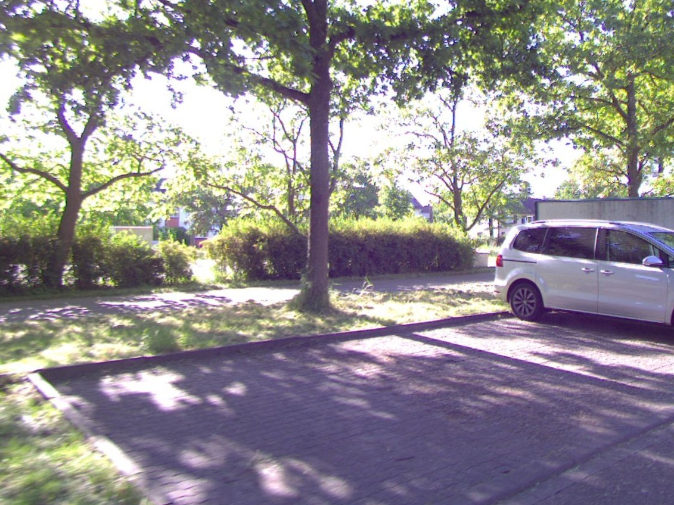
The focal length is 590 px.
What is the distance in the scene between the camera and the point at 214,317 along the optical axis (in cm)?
1025

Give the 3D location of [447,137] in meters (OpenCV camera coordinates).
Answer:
(4.58, -4.56, 23.93)

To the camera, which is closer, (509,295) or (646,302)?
(646,302)

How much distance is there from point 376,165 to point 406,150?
11.0 feet

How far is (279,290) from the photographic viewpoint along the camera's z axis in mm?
15872

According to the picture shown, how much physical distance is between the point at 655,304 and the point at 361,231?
43.2 ft

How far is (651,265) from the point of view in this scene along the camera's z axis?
838cm

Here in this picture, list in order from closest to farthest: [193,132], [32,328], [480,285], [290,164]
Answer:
[32,328]
[480,285]
[193,132]
[290,164]

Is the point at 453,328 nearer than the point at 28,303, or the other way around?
the point at 453,328

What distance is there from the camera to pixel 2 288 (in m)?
14.7

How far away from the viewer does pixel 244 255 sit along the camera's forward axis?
1856cm

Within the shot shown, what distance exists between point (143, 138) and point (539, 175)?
1487 cm

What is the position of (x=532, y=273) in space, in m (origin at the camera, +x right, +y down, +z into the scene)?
(3.38, 0.35, 10.02)

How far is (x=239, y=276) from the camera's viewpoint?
18.9 metres

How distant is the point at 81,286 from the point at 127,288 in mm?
1443

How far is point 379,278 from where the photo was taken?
19620 mm

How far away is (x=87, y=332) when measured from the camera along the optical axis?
872 centimetres

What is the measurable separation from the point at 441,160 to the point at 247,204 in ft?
24.0

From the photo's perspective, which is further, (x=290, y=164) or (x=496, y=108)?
(x=290, y=164)

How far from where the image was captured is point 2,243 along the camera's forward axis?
48.3ft

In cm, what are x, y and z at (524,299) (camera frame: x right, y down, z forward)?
(330, 80, 1026)

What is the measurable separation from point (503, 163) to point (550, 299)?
16.7 meters

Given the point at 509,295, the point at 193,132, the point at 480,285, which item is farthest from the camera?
the point at 193,132
